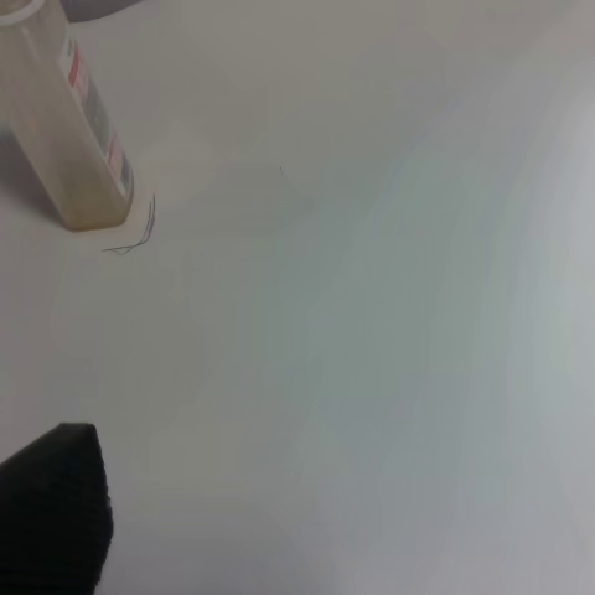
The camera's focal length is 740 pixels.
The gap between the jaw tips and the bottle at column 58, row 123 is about 37 cm.
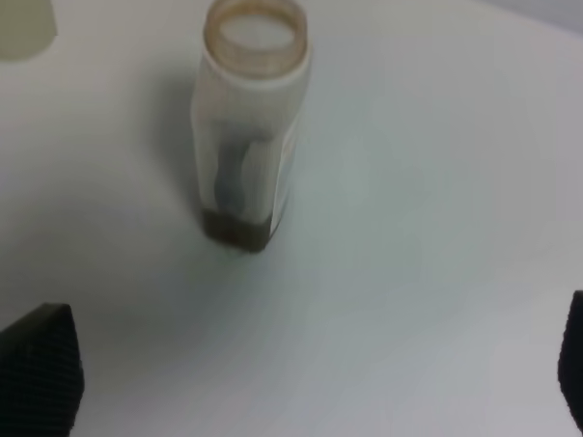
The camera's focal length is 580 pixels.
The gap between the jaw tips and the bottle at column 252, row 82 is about 12 cm.
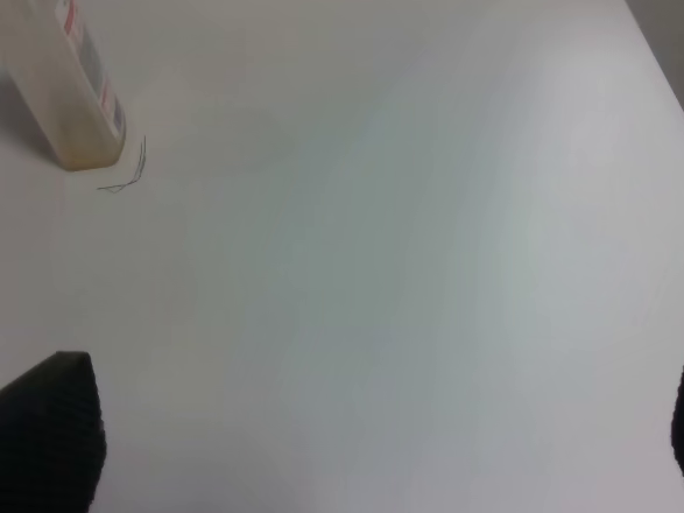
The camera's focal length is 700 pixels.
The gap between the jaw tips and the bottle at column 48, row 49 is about 36 cm.
